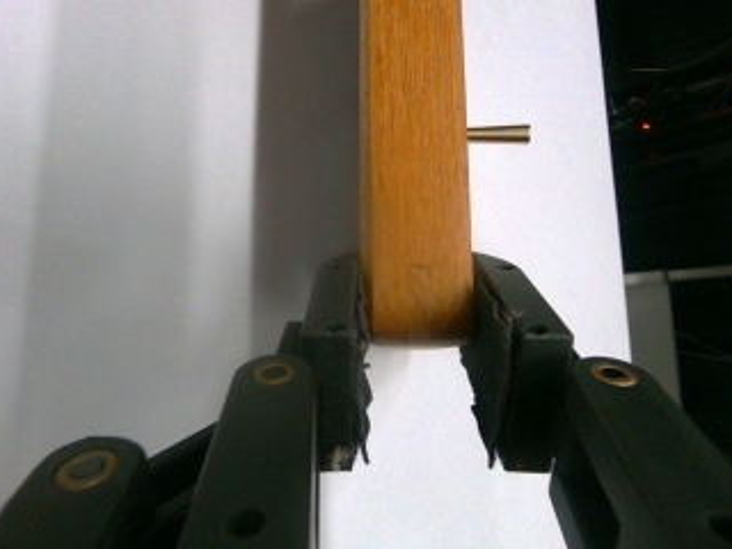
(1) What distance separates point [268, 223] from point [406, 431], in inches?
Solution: approximately 4.2 inches
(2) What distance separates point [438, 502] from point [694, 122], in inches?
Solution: approximately 72.3 inches
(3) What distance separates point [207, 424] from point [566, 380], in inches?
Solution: approximately 4.4 inches
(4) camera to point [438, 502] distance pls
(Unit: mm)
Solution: approximately 224 millimeters
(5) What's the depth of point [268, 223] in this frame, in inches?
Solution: approximately 6.8 inches
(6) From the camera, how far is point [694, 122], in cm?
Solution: approximately 161.4 centimeters
